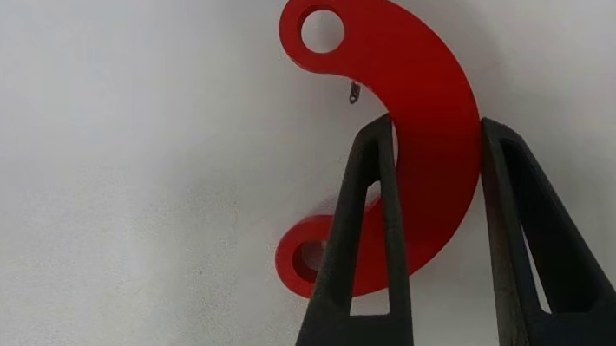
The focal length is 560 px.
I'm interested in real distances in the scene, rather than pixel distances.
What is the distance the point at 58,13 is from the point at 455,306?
120mm

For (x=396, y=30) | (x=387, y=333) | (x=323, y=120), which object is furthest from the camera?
(x=323, y=120)

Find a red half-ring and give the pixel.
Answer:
(414, 139)

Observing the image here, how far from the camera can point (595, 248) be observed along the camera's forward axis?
0.127 meters

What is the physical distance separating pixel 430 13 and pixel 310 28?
3.0 cm

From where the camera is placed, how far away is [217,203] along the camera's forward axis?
0.141 m

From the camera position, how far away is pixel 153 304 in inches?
5.61

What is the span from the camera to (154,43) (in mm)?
144

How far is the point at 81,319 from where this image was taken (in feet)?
0.476

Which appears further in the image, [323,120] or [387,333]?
[323,120]

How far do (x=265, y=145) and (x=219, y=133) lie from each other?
0.012 metres

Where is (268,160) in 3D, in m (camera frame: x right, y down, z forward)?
(-0.009, -0.003, 0.139)

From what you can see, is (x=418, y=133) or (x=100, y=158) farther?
(x=100, y=158)

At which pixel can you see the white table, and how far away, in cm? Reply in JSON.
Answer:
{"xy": [66, 199], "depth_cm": 14.6}

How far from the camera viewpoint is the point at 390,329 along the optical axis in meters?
0.078

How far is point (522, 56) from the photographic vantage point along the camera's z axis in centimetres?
13.0

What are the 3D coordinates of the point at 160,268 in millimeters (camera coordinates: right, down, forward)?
(-34, 23, 142)

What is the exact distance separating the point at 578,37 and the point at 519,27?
1.5cm

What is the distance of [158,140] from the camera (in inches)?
5.63
